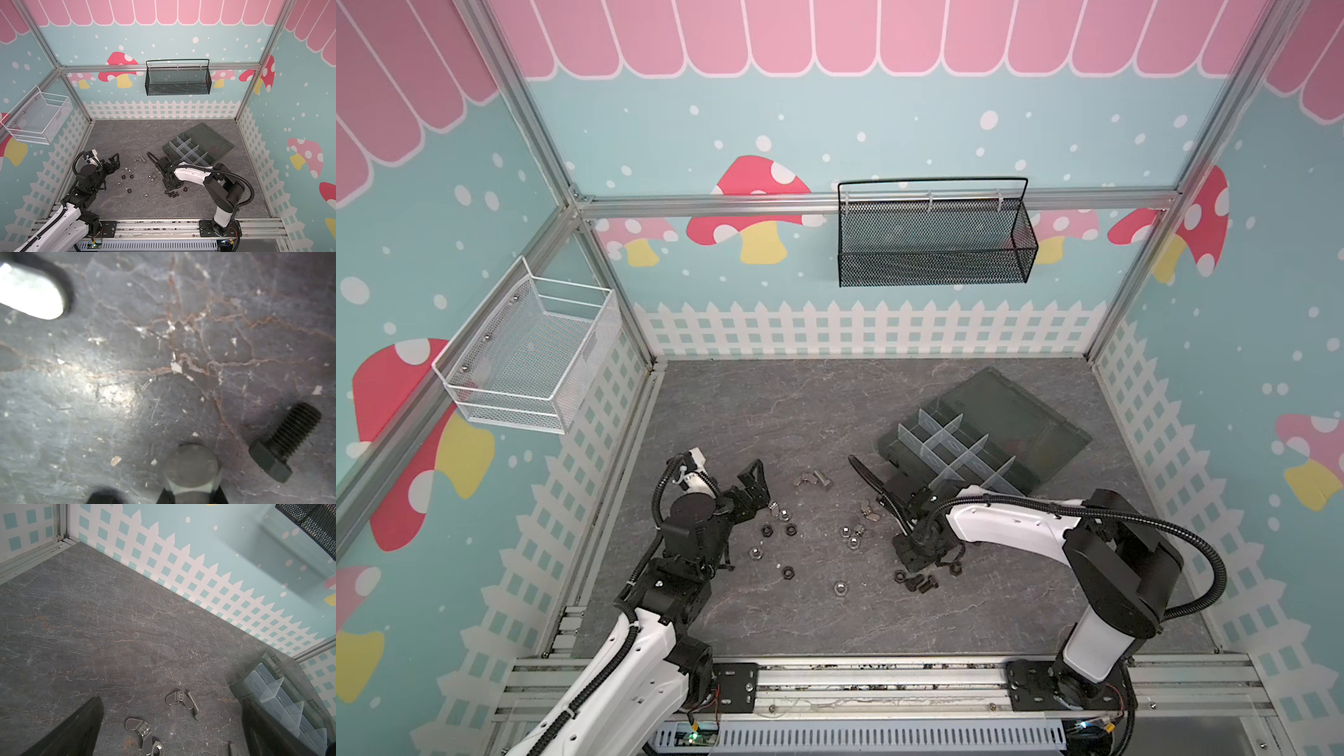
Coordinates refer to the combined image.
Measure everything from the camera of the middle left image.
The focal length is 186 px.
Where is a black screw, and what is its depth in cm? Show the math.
Location: (284, 443)
Edges: (262, 468), (319, 411)
Size in pixels = sqrt((319 - 262)^2 + (468 - 411)^2) = 81 px
Real size: about 3.2 cm
Distance from the camera = focal length * real size / size in pixels = 186 * 3.2 / 81 = 7.3 cm
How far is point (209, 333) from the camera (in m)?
0.075
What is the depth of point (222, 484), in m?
0.100
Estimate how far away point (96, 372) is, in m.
0.079
